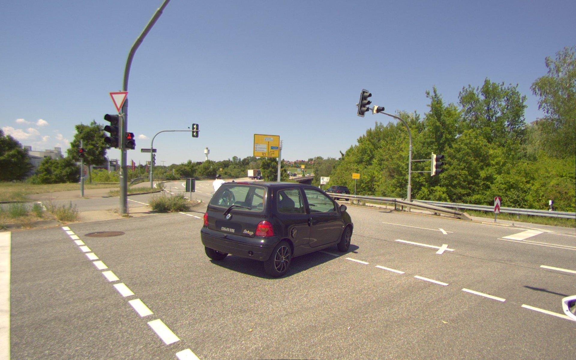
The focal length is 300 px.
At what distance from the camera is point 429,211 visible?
1720 centimetres

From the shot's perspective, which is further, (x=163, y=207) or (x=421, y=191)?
(x=421, y=191)

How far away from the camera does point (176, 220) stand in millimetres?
9457

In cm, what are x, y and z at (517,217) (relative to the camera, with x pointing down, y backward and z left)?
(205, -1804, -1385)

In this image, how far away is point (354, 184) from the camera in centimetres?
3758

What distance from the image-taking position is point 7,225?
23.6 feet

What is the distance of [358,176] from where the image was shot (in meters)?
37.2

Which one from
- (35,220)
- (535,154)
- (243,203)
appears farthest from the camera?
(535,154)

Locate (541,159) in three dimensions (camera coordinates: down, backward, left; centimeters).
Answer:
(-167, -2259, -1918)

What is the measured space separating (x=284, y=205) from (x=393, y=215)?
11477mm

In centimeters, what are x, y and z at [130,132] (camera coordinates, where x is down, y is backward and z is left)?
(-176, -1087, 586)

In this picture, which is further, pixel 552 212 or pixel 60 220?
pixel 552 212

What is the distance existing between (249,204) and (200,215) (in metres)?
0.86

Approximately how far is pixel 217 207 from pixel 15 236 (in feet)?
17.4

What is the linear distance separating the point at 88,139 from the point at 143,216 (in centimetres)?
3530

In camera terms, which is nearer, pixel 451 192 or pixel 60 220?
pixel 60 220

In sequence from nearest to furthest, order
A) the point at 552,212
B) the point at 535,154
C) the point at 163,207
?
the point at 163,207 < the point at 552,212 < the point at 535,154

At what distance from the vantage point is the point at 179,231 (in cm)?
791

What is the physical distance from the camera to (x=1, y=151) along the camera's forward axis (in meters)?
32.7

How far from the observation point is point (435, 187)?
2469cm

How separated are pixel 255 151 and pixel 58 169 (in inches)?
1139

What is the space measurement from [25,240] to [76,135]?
3945cm

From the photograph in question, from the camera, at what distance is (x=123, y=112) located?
10.9m
